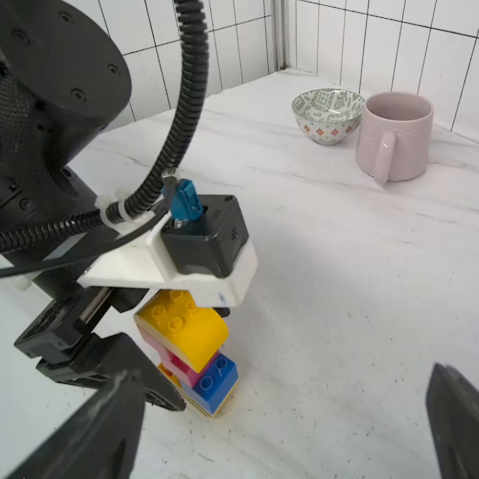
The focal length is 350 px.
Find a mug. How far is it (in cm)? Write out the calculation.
Pixel: (396, 130)
Edges: (388, 179), (400, 92)
Apparent size = sqrt((400 - 388)^2 + (179 - 92)^2) = 88 px
True size ≈ 11.9 cm
Distance = focal length * true size / apparent size = 350 * 11.9 / 88 = 47.3 cm
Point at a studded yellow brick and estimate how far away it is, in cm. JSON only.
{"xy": [186, 328], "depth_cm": 23.3}
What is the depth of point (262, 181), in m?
0.513
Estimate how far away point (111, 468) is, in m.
0.082
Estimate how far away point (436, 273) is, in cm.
37.5
